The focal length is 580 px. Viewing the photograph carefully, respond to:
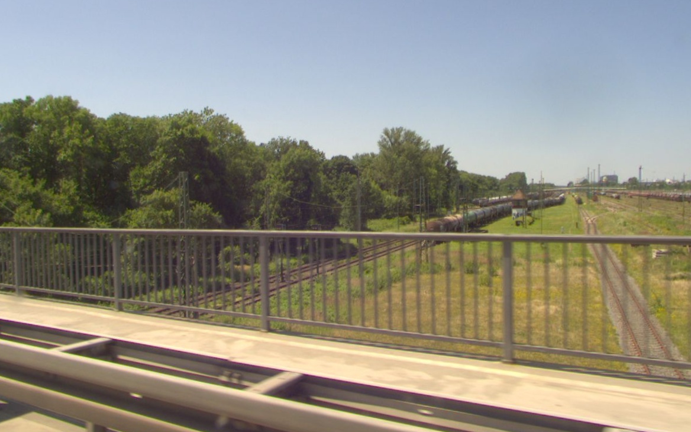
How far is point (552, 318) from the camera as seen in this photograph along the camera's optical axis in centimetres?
4493

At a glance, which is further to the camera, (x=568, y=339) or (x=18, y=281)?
(x=568, y=339)

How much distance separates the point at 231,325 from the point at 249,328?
4230 mm

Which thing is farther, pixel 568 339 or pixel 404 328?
pixel 404 328

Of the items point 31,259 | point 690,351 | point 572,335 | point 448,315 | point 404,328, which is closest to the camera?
point 31,259

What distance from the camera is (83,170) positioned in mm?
75104

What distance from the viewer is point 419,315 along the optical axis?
4634cm

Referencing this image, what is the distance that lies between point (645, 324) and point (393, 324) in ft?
62.3

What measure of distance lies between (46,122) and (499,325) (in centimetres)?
6440

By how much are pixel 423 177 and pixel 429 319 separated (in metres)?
29.2

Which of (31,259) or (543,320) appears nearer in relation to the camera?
(31,259)

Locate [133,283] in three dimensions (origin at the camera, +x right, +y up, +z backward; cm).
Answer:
(-256, -79, -689)

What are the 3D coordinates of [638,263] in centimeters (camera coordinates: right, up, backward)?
(3809, -591, -7863)

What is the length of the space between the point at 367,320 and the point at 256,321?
1026 centimetres

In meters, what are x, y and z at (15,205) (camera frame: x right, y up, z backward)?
(-35.39, 1.09, -60.01)

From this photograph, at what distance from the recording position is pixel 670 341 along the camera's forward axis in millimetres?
39907

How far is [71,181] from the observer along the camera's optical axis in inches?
2910

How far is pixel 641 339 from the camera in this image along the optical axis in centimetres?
4046

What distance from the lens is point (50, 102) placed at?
252 ft

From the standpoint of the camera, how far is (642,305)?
5233cm

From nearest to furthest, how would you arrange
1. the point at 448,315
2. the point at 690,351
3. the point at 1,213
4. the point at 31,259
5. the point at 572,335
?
the point at 31,259, the point at 690,351, the point at 572,335, the point at 448,315, the point at 1,213

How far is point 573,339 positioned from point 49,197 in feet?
181

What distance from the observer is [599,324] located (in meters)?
43.4
